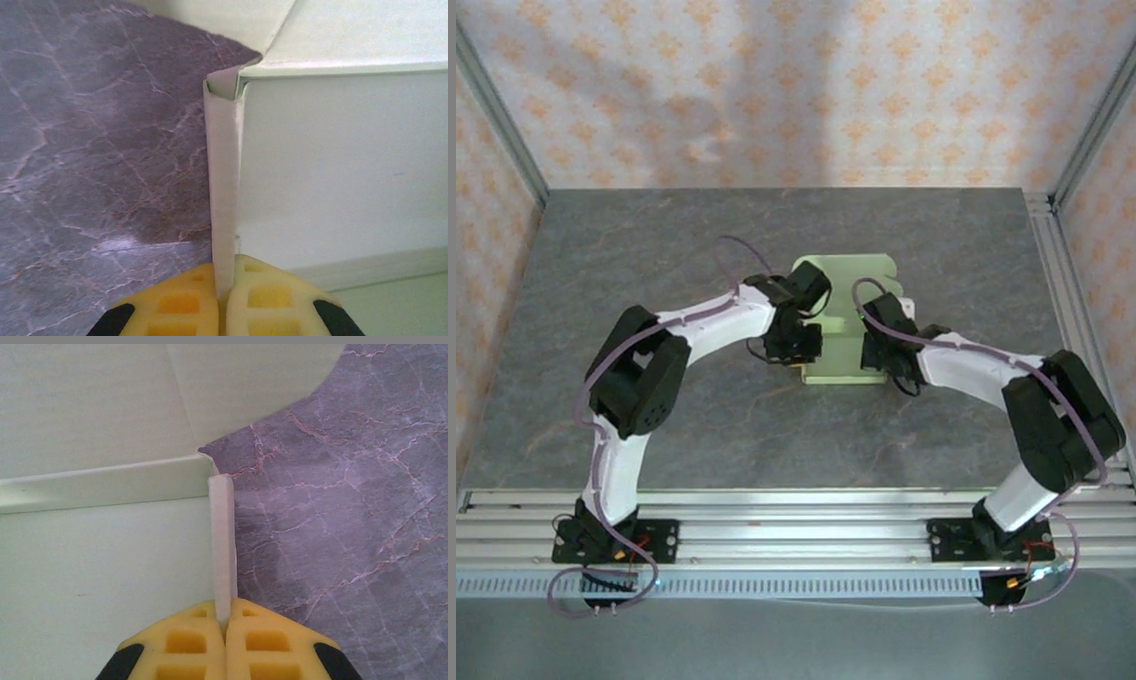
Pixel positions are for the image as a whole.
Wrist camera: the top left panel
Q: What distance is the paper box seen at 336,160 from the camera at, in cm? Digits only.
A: 11
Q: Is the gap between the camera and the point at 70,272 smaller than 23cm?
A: Yes
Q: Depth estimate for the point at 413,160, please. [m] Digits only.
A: 0.12
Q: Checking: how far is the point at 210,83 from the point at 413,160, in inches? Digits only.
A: 4
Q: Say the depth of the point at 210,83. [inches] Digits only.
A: 3
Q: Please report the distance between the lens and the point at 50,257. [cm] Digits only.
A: 10
